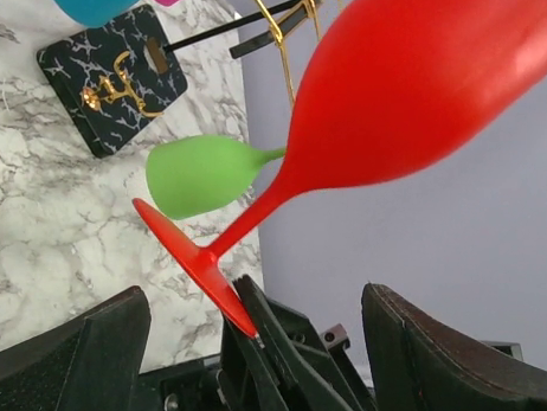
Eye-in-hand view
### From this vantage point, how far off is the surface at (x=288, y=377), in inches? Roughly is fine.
About 8 inches.

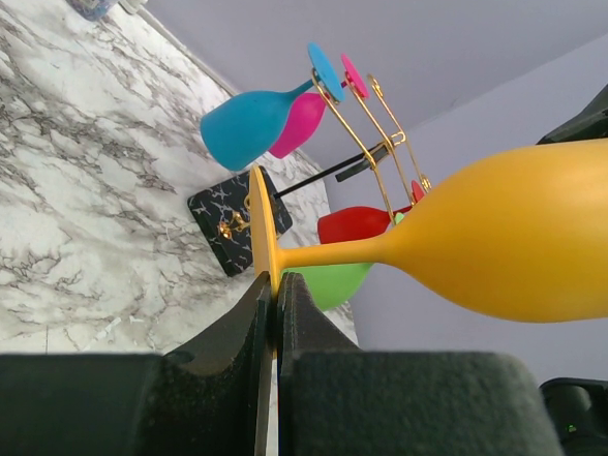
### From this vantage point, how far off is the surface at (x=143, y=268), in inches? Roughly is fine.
About 19 inches.

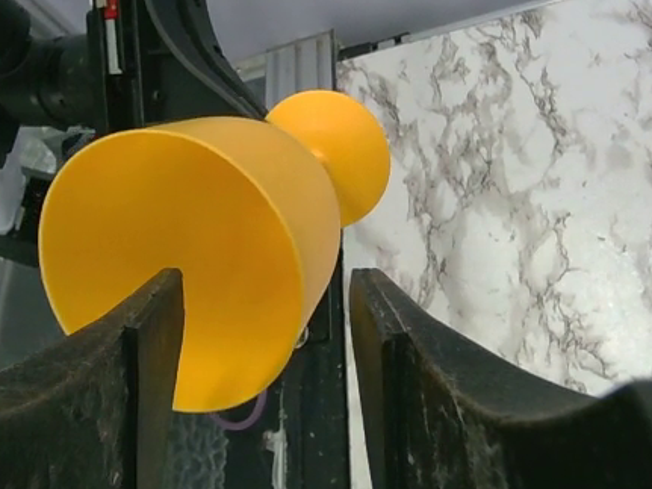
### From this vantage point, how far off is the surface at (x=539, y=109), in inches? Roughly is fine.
About 24 inches.

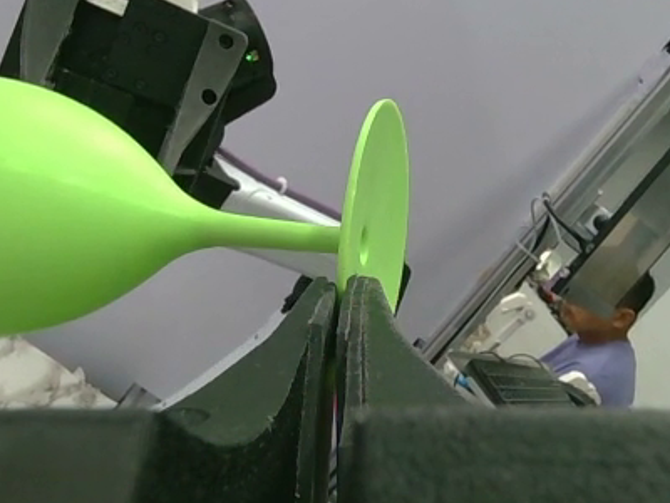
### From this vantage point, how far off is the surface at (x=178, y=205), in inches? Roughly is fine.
About 7 inches.

